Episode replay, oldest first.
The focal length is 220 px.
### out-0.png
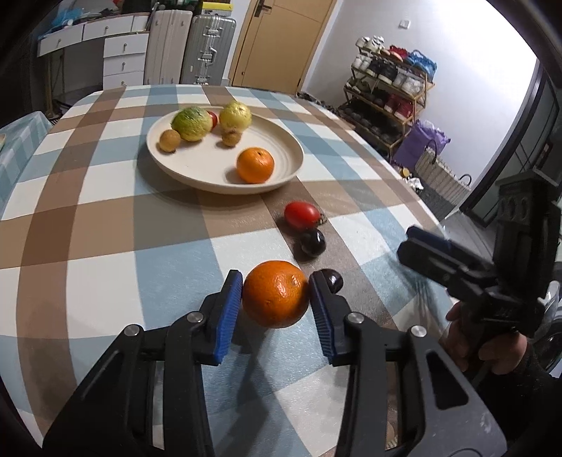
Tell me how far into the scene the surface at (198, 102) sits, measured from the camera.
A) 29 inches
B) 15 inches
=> B
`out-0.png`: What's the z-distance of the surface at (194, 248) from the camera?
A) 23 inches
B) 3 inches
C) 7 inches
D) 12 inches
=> C
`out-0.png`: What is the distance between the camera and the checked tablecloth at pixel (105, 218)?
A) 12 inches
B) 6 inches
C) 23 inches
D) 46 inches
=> B
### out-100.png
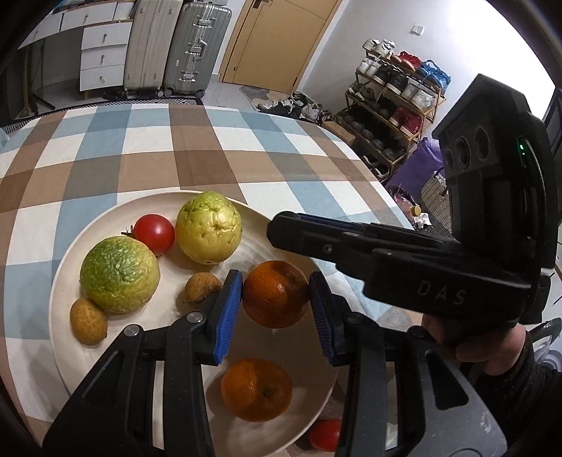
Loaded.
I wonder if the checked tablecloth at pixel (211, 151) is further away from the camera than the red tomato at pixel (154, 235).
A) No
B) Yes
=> B
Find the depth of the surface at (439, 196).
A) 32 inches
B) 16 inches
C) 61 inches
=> A
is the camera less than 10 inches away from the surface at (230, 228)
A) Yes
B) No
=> A
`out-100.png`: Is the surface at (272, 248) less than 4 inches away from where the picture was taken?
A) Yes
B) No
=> B
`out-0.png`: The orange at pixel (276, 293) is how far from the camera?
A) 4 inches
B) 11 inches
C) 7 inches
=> A
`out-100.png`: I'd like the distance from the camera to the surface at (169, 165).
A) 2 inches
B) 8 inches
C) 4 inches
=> B
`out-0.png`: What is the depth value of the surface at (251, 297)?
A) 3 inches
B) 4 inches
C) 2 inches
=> B
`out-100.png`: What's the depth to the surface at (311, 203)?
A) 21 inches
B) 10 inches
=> B
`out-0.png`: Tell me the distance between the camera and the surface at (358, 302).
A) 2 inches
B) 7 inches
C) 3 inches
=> B
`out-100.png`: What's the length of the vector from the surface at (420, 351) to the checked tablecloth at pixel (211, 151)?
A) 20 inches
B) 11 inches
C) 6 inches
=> B
